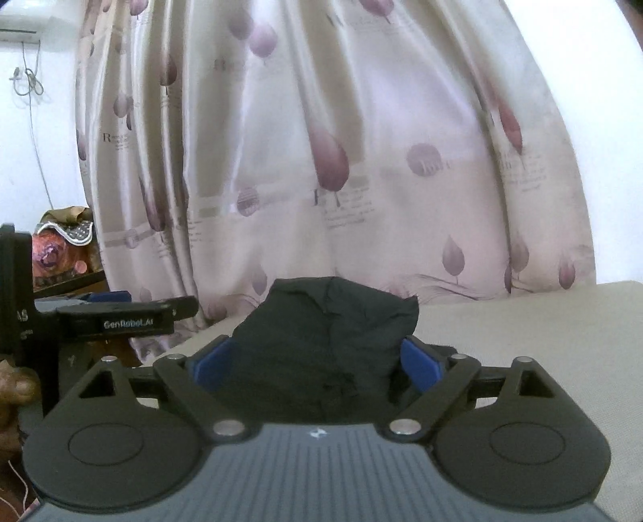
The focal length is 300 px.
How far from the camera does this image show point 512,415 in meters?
0.054

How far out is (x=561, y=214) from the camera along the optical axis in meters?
0.482

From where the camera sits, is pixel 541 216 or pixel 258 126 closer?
pixel 541 216

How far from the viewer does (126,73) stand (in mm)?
748

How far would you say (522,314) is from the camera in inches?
20.69

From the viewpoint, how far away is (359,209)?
24.78 inches

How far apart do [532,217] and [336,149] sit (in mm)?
445

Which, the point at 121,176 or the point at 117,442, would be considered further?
the point at 121,176

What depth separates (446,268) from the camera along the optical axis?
1.949 ft

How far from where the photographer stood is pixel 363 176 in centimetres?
60.9

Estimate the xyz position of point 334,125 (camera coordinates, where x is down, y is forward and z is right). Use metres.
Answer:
(-0.325, 0.605, 0.022)

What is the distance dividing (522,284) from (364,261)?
36.8 centimetres

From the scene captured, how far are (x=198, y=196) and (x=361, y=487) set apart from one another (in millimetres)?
795

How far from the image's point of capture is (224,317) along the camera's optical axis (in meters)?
0.804

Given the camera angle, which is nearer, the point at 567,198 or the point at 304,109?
the point at 567,198

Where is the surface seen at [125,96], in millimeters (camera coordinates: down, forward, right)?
(-638, 769, -716)

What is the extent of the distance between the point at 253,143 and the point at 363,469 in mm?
742

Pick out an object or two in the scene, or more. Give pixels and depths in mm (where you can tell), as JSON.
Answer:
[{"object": "desk", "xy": [542, 353], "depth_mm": 363}, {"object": "curtain", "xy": [321, 160], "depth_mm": 631}, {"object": "black garment", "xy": [326, 357]}]
